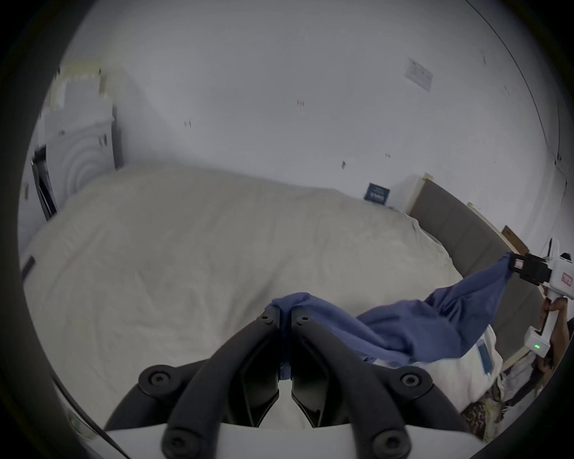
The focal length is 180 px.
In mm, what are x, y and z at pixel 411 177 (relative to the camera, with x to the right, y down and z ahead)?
(896, -375, 1034)

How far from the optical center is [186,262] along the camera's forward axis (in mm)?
396

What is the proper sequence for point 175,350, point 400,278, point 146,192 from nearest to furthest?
point 175,350 → point 400,278 → point 146,192

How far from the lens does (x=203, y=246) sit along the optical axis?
453 millimetres

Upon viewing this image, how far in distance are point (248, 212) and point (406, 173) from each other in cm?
110.4

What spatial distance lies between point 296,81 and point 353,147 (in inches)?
20.02

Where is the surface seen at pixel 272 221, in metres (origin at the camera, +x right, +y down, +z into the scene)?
(-0.053, -0.028, 0.631)

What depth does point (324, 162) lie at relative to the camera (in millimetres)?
1007

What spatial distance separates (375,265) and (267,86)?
100.8 cm

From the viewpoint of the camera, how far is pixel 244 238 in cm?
52.2

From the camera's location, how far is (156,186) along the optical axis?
660 mm

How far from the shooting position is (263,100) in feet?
2.611

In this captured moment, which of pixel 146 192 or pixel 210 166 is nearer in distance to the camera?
pixel 146 192

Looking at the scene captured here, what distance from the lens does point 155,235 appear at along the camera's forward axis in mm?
435

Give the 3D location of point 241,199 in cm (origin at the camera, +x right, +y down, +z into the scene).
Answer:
(-19.1, -12.7, 71.8)

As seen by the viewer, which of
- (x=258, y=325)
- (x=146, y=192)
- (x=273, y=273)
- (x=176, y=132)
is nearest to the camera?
(x=258, y=325)

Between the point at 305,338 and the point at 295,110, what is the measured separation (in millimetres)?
1040

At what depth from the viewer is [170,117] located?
79.6 cm

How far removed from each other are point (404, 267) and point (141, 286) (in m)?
0.837

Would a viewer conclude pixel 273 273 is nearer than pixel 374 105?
Yes

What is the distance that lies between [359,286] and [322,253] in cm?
15.6

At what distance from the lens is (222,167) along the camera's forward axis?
1.008 metres

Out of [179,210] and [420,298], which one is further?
[179,210]
